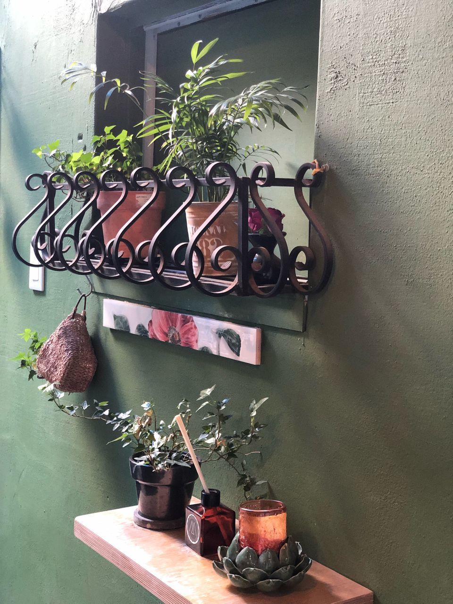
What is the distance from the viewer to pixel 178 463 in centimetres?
113

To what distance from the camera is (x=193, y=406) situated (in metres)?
1.31

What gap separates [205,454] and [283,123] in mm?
657

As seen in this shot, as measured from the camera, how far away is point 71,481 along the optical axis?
68.4 inches

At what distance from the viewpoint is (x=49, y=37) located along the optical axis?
5.75ft

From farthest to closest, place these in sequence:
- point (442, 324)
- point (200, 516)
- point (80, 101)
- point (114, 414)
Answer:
1. point (80, 101)
2. point (114, 414)
3. point (200, 516)
4. point (442, 324)

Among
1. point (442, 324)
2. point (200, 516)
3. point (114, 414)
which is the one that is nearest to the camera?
point (442, 324)

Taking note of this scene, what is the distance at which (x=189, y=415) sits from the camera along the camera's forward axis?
1.20 metres

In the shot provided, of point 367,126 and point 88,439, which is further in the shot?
point 88,439

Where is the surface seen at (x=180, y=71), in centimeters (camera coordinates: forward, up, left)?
(146, 53, 11)

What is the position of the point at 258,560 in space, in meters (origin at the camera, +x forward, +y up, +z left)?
(0.92, -0.38, -0.05)

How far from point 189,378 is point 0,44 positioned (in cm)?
130

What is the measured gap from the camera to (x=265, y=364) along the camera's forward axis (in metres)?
1.13

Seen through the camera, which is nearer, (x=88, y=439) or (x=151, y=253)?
(x=151, y=253)

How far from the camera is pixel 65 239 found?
1.70 m

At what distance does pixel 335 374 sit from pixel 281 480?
0.24m

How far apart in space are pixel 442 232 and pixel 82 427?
1.16 meters

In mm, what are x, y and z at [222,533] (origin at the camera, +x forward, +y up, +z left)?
(1056, -385, 7)

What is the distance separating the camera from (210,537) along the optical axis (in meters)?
1.05

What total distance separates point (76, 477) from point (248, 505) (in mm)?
858

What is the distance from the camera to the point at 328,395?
1.02 metres

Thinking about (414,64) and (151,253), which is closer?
(414,64)

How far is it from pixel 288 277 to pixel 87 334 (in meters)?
0.75
